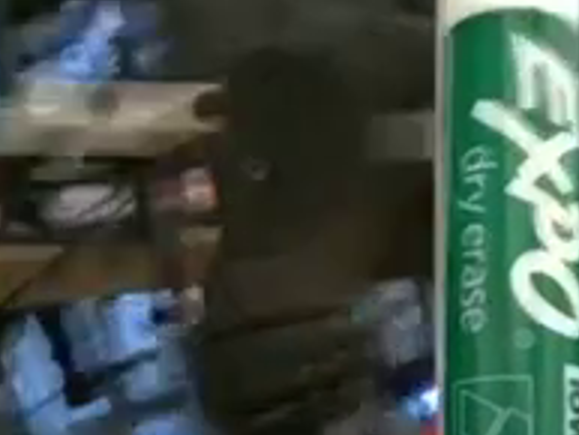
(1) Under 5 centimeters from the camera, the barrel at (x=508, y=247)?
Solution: no
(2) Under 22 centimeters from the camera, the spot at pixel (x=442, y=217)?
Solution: yes
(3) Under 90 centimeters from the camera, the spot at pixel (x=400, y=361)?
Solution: yes
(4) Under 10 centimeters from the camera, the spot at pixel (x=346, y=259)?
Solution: no
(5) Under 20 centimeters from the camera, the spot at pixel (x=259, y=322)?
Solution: no
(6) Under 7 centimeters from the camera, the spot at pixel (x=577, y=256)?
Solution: no
